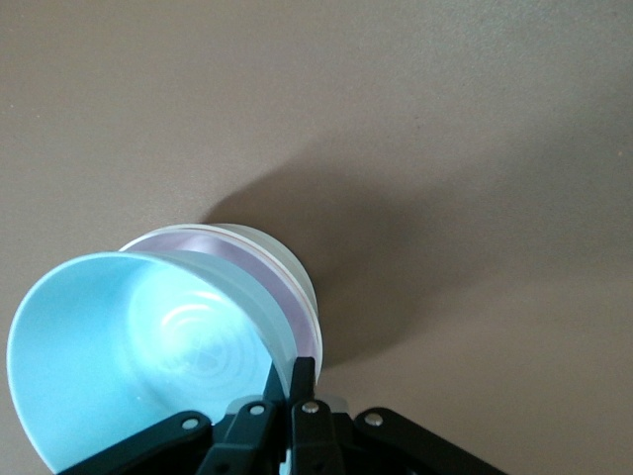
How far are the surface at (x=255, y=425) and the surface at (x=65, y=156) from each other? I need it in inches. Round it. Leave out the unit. 8
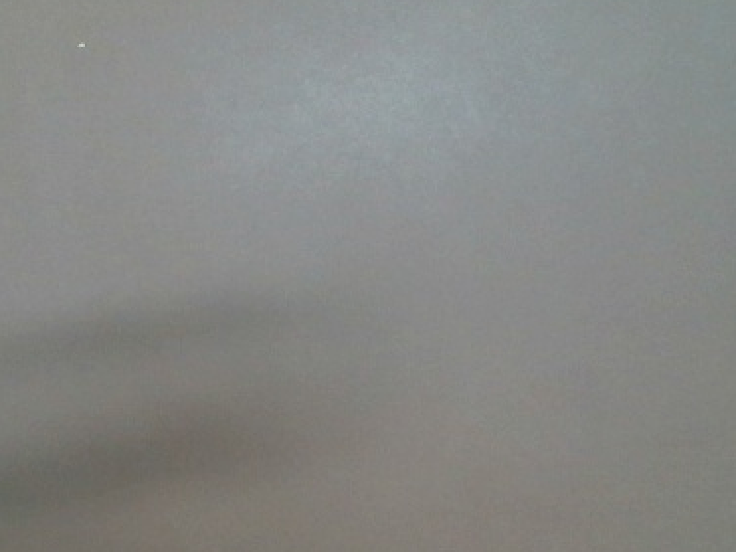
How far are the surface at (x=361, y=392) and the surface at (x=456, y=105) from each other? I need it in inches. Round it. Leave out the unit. 9
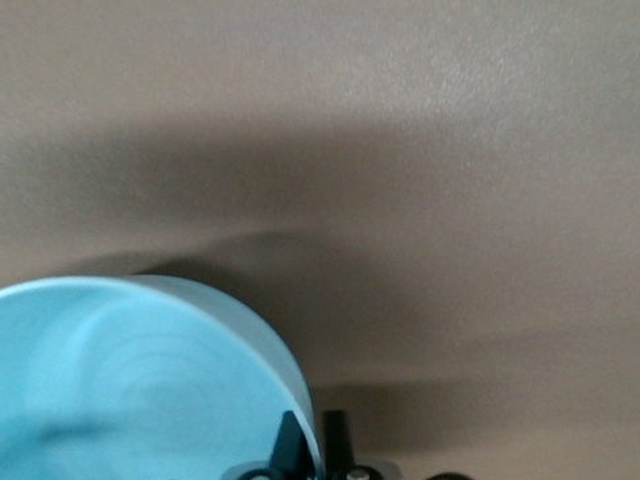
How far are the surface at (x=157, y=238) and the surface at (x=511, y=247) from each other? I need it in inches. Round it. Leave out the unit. 4
